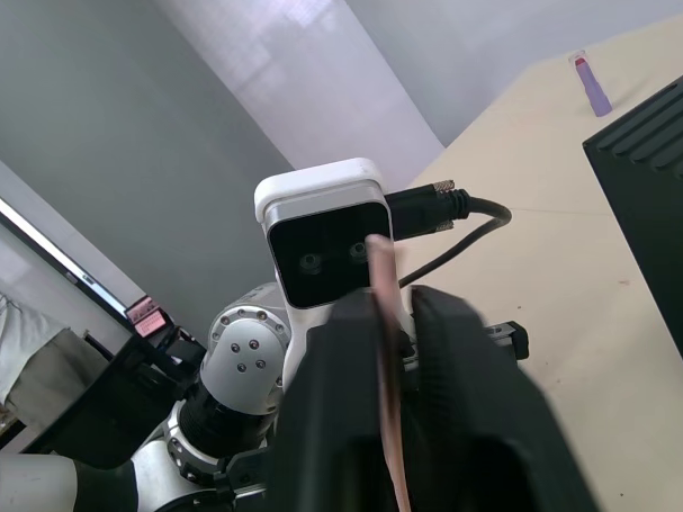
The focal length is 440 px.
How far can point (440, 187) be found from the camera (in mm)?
167

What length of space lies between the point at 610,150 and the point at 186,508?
0.982ft

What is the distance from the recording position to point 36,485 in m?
0.25

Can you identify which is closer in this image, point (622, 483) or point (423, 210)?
point (423, 210)

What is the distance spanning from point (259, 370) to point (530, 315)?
0.733 ft

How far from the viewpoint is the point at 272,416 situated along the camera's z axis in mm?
277

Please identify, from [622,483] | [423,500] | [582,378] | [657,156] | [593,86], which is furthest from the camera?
[593,86]

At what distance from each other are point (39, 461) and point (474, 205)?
287 mm

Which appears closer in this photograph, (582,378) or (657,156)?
(657,156)

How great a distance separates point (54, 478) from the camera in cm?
25.6

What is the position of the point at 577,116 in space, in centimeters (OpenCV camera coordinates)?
(29.5, -17.4, 54.2)

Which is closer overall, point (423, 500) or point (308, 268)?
point (423, 500)

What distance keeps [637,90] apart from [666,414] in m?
0.42

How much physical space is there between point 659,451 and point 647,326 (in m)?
0.09

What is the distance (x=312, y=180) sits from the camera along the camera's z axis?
0.492 ft

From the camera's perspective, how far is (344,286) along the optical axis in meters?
0.16

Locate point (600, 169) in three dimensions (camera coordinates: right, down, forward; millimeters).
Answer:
(110, -37, 184)

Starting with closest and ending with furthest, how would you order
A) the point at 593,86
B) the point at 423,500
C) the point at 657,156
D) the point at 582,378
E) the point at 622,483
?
the point at 423,500, the point at 657,156, the point at 622,483, the point at 582,378, the point at 593,86

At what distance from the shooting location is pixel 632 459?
8.93 inches

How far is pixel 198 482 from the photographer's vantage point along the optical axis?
28.2cm

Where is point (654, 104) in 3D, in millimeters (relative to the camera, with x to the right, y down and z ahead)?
(115, -56, 158)

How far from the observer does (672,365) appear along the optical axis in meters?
0.25

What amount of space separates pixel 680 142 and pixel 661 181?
0.066ft
